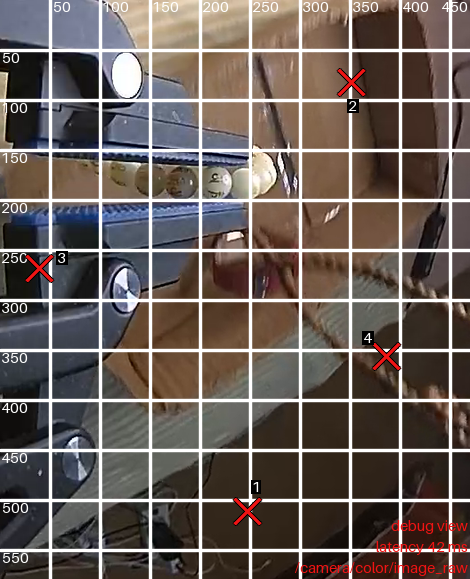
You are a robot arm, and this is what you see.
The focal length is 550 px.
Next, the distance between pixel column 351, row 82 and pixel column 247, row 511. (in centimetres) 109.9 cm
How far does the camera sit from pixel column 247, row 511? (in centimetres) 122.8 cm
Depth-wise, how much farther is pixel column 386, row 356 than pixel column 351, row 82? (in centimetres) 88.5 cm
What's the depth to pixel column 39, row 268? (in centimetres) 7.2 cm
